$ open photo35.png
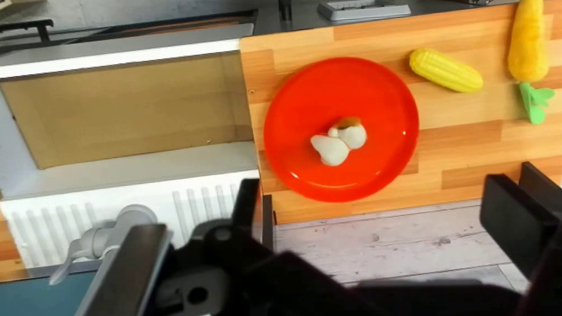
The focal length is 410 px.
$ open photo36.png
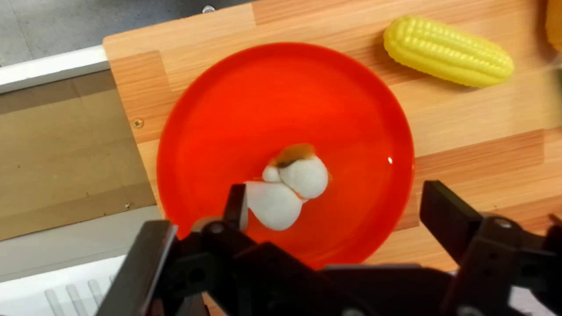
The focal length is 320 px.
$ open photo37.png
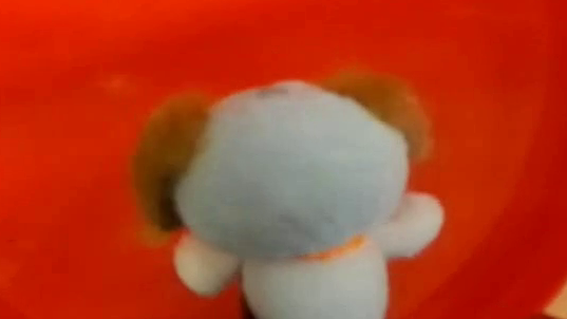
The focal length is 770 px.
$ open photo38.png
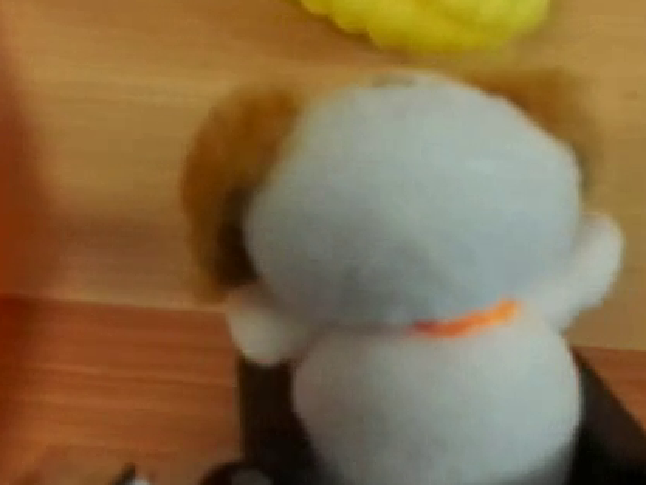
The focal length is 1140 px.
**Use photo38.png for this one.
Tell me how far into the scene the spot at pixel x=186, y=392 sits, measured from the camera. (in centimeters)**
19.5

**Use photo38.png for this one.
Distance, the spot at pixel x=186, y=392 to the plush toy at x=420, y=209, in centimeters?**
7.9

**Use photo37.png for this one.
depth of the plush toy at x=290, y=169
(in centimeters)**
12.8

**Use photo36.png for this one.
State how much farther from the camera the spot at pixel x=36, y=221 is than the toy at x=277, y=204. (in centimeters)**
12.1

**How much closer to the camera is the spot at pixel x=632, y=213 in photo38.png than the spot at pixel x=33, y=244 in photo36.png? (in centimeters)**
14.7

